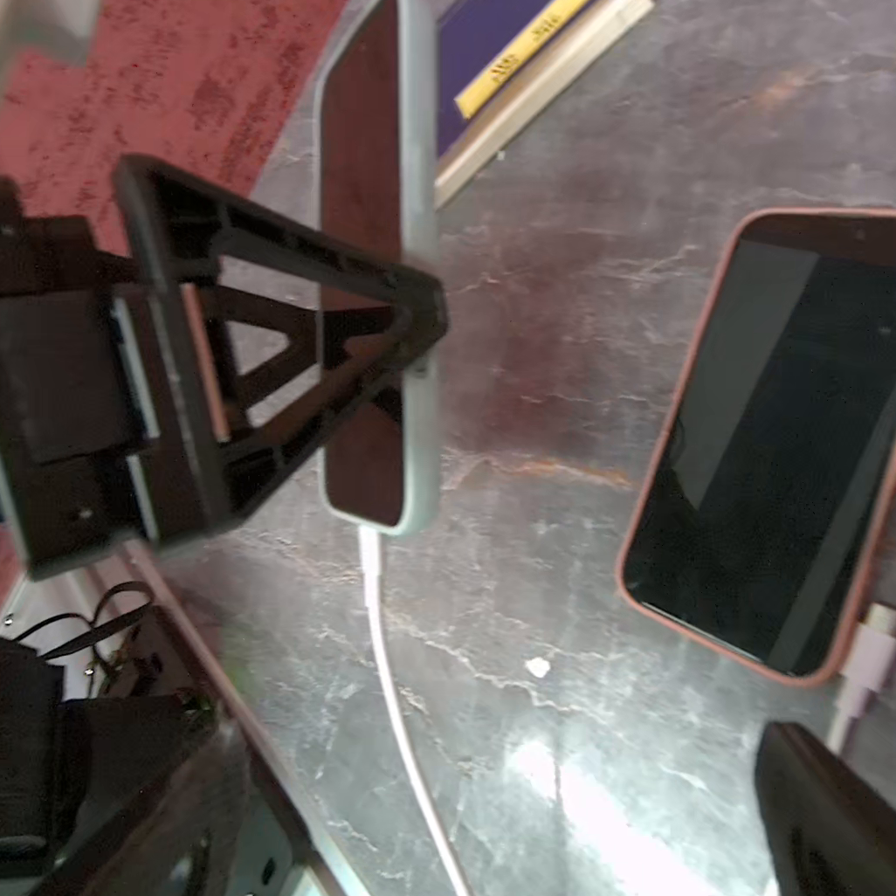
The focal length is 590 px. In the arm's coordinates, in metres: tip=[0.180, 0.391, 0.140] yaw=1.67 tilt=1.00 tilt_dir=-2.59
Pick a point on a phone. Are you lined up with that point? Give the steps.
Phone: pixel (381, 141)
Where the gripper would land if lowered vertically: (712, 729)
Offset right in the image ~ -0.048 m
Offset up in the image ~ 0.158 m
Image right, in the arm's axes = (cos(yaw), sin(yaw)) = (cos(1.67), sin(1.67)) = (-0.099, 0.995)
Image up, in the arm's axes = (-sin(yaw), cos(yaw)) = (-0.995, -0.099)
Move = offset right * image right + offset up * image up = -0.048 * (-0.099, 0.995) + 0.158 * (-0.995, -0.099) = (-0.152, -0.063) m
Goal = tip + move = (0.180, 0.391) + (-0.152, -0.063) = (0.028, 0.328) m
Length of the move = sqrt((-0.152)**2 + (-0.063)**2) = 0.165 m
Lined up (within 0.02 m)? 0.165 >= 0.02, so no
